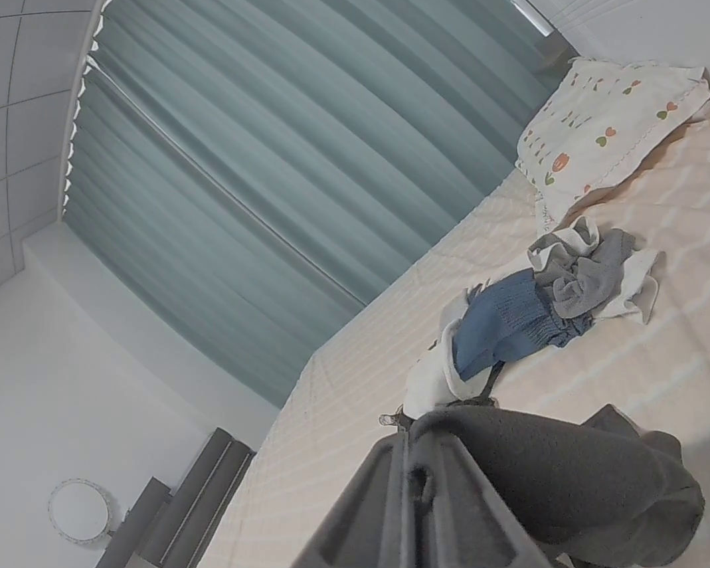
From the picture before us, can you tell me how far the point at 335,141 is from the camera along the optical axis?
165.8 centimetres

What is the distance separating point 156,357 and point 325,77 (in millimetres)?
2616

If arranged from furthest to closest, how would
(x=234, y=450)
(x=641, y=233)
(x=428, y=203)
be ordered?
1. (x=234, y=450)
2. (x=428, y=203)
3. (x=641, y=233)

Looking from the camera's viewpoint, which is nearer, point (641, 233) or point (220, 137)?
point (641, 233)

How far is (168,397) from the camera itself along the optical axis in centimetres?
280.1

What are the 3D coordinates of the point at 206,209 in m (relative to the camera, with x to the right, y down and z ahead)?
(-0.976, -0.466, 2.152)

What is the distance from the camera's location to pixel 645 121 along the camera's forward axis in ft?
1.474

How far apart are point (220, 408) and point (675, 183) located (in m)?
3.297

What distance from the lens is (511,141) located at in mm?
1393

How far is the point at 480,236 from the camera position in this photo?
1025mm

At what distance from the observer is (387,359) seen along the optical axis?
1.020m

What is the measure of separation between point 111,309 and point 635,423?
349.5 cm

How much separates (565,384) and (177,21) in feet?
7.660

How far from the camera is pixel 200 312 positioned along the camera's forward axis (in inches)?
108.44

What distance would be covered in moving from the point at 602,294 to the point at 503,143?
128.5 centimetres

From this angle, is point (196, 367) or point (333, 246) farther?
point (196, 367)

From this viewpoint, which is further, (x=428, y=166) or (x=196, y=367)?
(x=196, y=367)

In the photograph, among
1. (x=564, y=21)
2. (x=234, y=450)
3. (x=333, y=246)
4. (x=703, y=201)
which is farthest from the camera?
(x=234, y=450)

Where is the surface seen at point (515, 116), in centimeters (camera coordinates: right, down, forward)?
(70.7, -75.2, 132.9)

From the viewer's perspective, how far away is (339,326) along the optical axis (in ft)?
7.652

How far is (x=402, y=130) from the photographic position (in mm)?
1529

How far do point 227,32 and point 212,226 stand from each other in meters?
1.189

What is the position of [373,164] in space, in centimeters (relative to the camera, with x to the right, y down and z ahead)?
(8.5, -59.7, 166.4)
